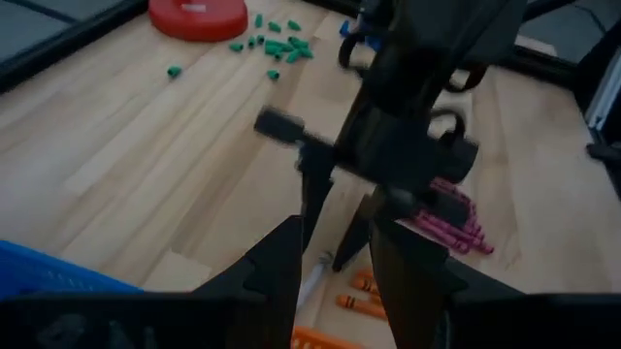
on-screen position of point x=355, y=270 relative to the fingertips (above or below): Below
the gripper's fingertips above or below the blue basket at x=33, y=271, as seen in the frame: Above
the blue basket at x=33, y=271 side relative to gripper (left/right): Left
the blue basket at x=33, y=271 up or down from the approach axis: Down
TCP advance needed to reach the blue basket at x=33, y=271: 7 centimeters
